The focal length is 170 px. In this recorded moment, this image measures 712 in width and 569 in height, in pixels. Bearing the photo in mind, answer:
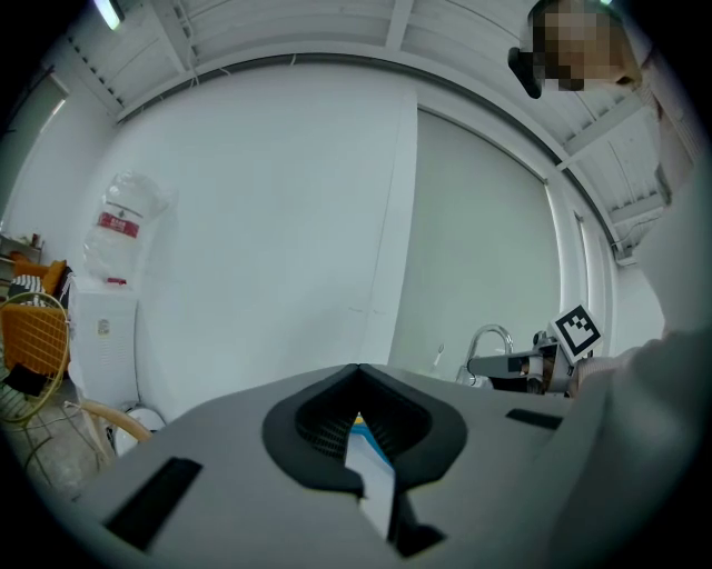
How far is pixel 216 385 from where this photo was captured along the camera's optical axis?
0.428 metres

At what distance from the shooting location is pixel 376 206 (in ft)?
1.796

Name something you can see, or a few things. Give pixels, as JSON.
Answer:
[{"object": "blue handle", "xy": [374, 451]}]

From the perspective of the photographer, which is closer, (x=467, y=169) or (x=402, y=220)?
(x=402, y=220)

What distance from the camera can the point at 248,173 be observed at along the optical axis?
52.0cm

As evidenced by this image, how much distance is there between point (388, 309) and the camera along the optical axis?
510mm

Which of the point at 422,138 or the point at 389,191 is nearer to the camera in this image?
the point at 389,191

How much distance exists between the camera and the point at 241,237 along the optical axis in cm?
49.4

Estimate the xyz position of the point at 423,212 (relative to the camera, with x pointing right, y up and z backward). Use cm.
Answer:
(32.6, 35.3, -74.8)

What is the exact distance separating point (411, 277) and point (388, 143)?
23.43 inches

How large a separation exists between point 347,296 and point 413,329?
353 mm

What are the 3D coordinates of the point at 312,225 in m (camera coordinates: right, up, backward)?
(-0.144, 0.197, -0.520)

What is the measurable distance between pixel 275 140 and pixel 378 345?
91.0cm

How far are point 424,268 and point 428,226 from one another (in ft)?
0.704

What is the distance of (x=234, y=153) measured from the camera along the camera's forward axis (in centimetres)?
52.4

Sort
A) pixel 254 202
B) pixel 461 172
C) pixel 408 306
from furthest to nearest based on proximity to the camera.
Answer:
pixel 461 172
pixel 408 306
pixel 254 202

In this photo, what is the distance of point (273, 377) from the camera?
455 mm

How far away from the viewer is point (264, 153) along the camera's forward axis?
0.536 meters
